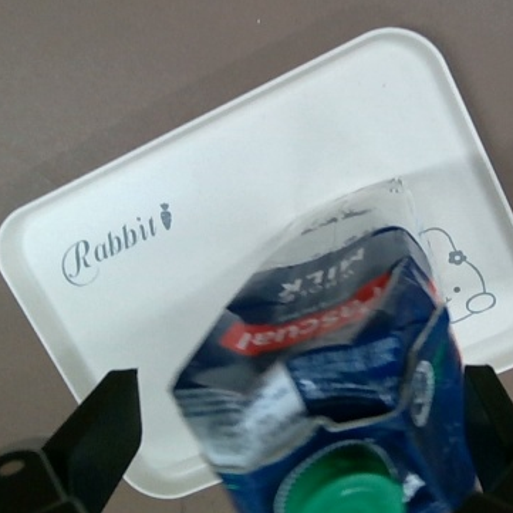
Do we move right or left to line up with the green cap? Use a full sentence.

The green cap lies to the gripper's right.

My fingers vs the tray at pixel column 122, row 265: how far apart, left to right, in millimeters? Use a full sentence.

Relative to the jaws, the side-to-side position of the tray is 123 millimetres left.

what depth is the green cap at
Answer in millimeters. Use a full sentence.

The green cap sits 121 millimetres from the camera.

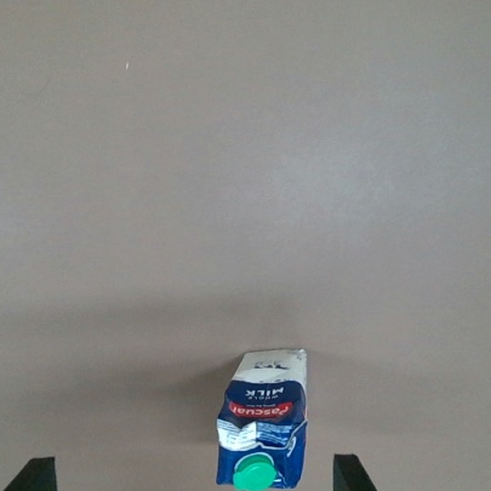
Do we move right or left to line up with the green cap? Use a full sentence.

The green cap lies to the gripper's right.

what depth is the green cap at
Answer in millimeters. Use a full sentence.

The green cap sits 362 millimetres from the camera.

